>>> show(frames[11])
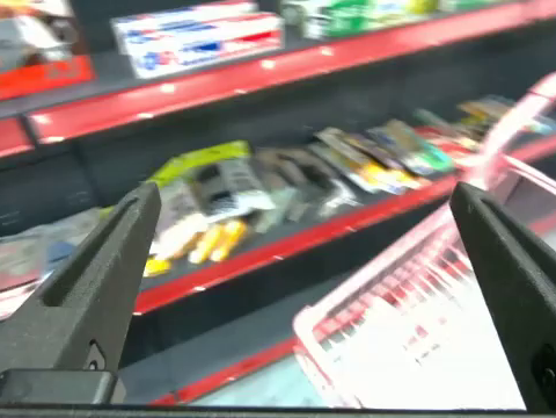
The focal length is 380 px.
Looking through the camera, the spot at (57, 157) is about 84 cm away.
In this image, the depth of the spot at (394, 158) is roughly 103 cm.
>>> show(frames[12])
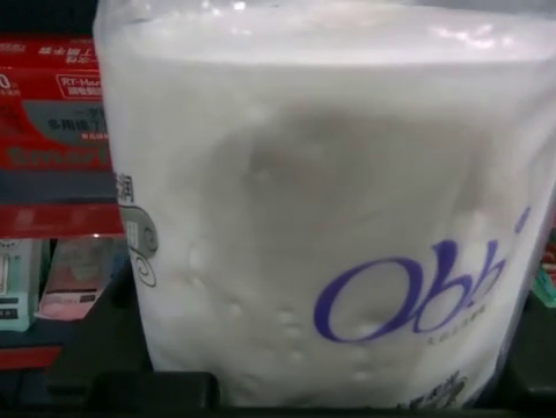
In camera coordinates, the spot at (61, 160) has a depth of 41 cm.
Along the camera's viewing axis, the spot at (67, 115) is 37 cm out.
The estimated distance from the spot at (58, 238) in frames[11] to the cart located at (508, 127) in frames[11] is 90 cm.
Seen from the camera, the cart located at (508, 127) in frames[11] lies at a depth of 58 cm.
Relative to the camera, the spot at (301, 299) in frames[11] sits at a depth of 117 cm.
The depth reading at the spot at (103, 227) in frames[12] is 41 cm.
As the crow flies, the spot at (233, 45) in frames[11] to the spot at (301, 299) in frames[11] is 82 cm.
